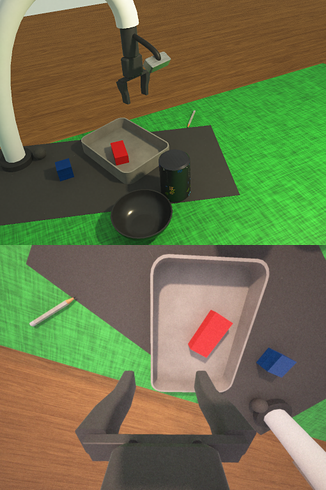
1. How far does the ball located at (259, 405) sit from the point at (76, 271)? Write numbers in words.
Forty-five centimetres.
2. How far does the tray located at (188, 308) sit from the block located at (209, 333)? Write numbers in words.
Six centimetres.
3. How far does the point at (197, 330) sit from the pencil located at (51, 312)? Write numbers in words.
Twenty-six centimetres.
